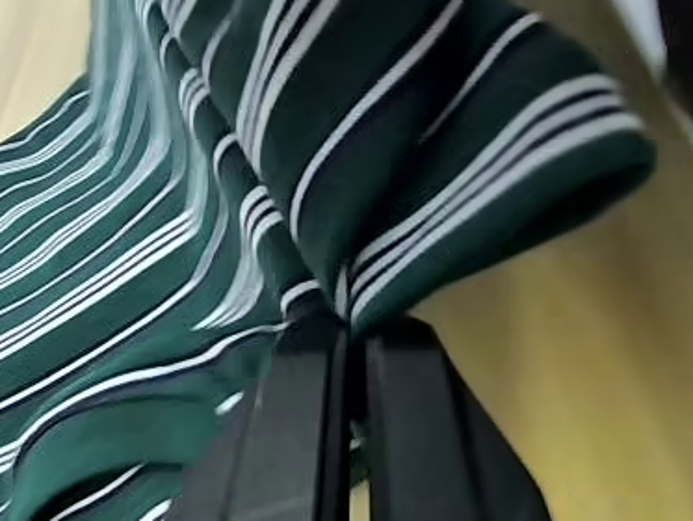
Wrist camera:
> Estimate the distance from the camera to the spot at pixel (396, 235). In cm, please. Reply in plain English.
The picture puts the spot at pixel (396, 235) at a depth of 8.7 cm.
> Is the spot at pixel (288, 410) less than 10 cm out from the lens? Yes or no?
Yes
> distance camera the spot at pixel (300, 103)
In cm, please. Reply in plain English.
Seen from the camera, the spot at pixel (300, 103) lies at a depth of 9.7 cm.
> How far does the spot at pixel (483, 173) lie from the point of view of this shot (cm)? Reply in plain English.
From the lens, the spot at pixel (483, 173) is about 8.3 cm away.
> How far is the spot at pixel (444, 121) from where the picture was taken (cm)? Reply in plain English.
The camera is separated from the spot at pixel (444, 121) by 9.0 cm.
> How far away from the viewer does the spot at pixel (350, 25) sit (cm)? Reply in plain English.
From the lens, the spot at pixel (350, 25) is about 9.6 cm away.
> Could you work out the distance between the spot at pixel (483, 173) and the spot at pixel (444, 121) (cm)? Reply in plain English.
In the real scene, the spot at pixel (483, 173) and the spot at pixel (444, 121) are separated by 1.2 cm, point to point.
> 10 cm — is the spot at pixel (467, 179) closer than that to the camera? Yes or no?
Yes
